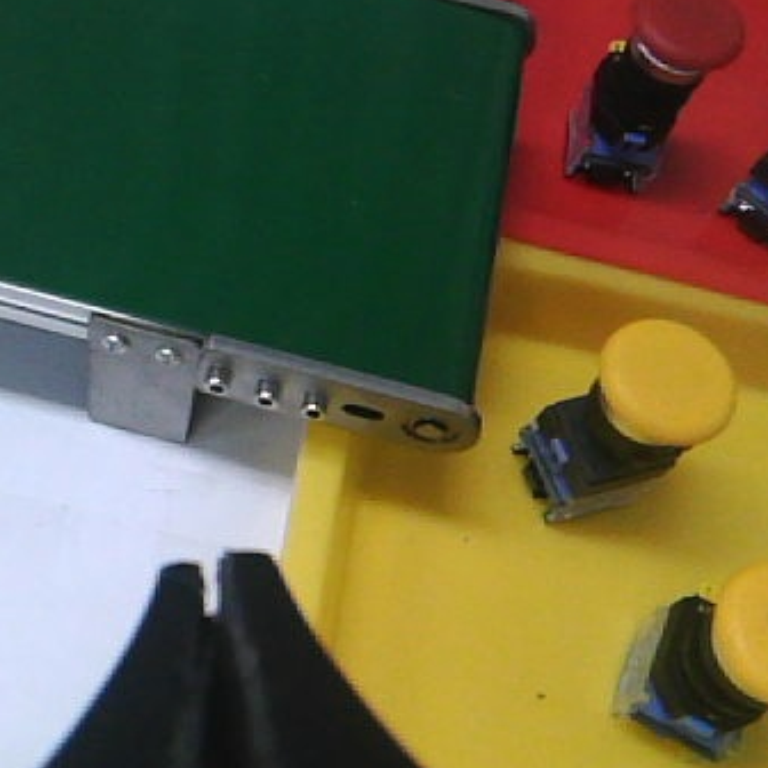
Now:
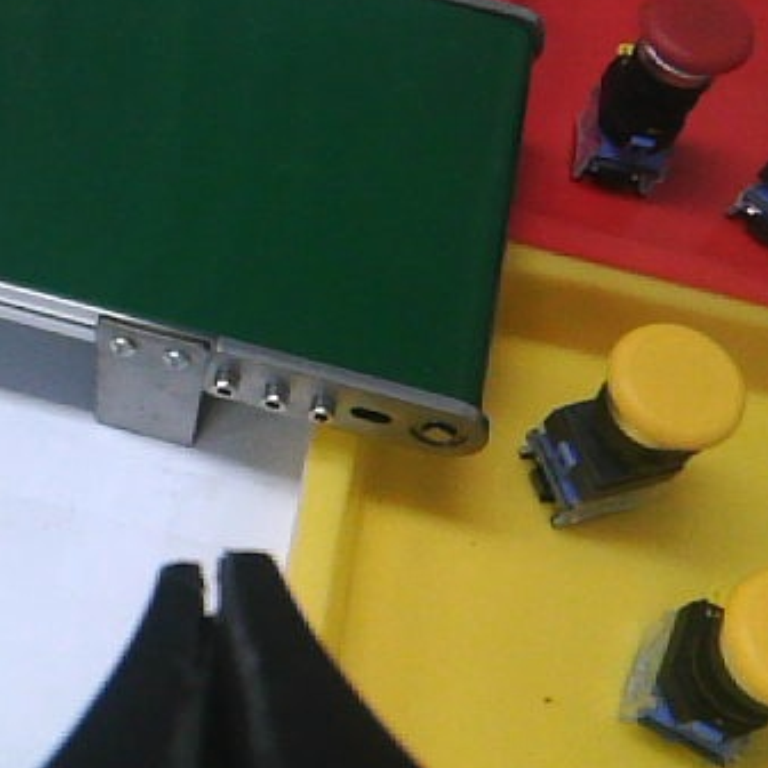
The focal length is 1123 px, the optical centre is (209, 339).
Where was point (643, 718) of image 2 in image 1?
[636, 714]
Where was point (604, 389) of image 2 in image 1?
[596, 386]
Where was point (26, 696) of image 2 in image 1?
[19, 693]
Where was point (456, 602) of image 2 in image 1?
[449, 598]
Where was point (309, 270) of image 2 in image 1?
[301, 267]
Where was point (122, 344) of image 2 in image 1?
[114, 341]
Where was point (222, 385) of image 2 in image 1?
[215, 382]
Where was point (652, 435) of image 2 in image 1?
[644, 431]
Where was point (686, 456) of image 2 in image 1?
[678, 451]
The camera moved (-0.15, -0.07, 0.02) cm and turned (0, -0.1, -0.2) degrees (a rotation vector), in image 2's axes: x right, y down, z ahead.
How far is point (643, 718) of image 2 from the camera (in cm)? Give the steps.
Match in image 1: (636, 714)
Lens distortion: small
Corrected for the turn = (636, 714) rotated by (0, 0.1, 0.2) degrees = (637, 716)
Parallax in x = 637 - 643 = -6 px, too small to triangulate
Depth by eye: about 32.3 cm
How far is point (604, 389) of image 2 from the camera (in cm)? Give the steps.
Match in image 1: (596, 386)
Lens distortion: small
Corrected for the turn = (596, 386) rotated by (0, 0.1, 0.2) degrees = (598, 387)
Parallax in x = 598 - 604 = -6 px, too small to triangulate
Depth by eye: about 31.8 cm
